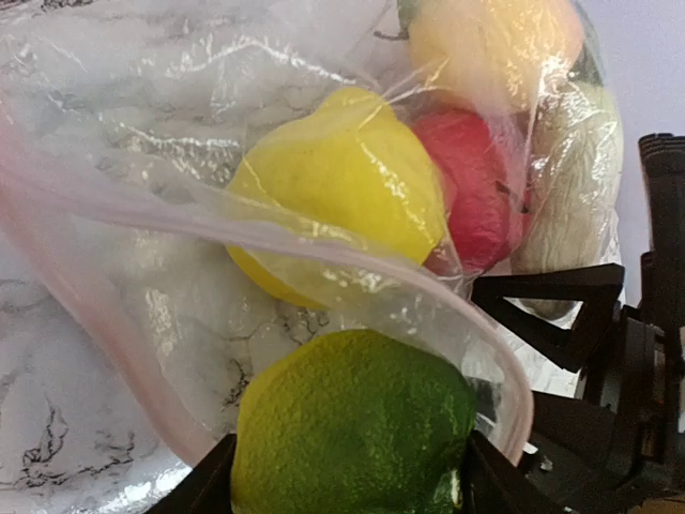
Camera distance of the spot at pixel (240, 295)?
14.0 centimetres
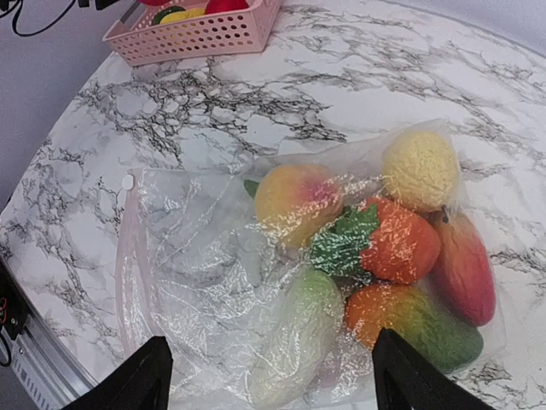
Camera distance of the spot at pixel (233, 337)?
25.8 centimetres
